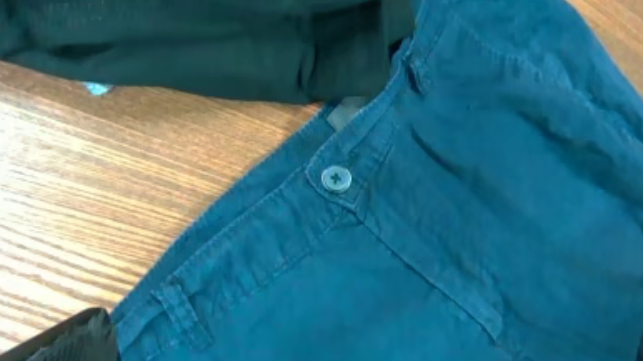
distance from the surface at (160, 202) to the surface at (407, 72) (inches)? approximately 6.7 in
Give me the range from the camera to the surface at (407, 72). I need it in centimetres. approximately 34.9 cm
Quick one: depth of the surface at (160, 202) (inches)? approximately 11.7 in
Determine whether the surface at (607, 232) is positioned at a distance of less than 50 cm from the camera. yes
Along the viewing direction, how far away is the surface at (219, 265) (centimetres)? approximately 29.7 cm
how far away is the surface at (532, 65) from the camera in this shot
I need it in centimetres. approximately 37.1 cm
